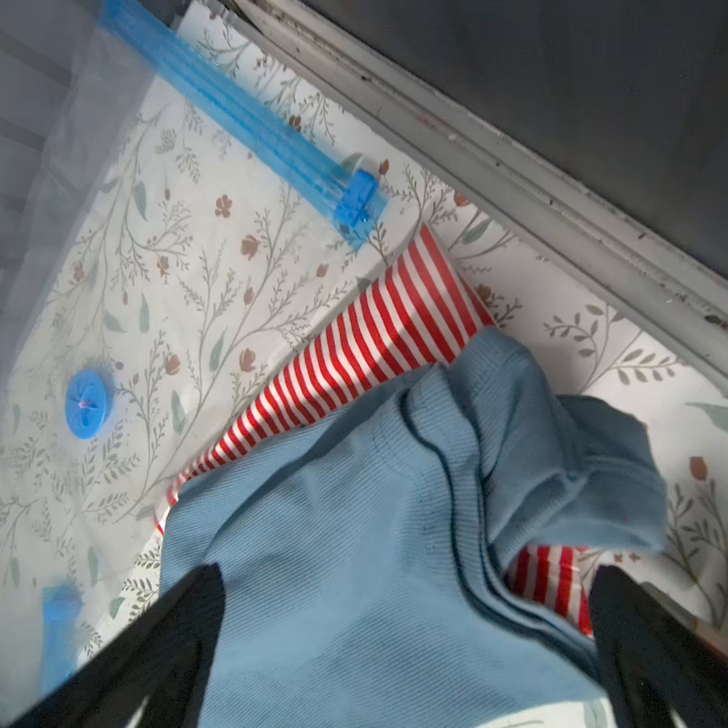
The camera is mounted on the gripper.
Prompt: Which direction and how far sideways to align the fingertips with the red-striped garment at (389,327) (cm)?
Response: left by 1.3

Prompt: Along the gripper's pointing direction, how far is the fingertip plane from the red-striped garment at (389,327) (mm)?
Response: 135

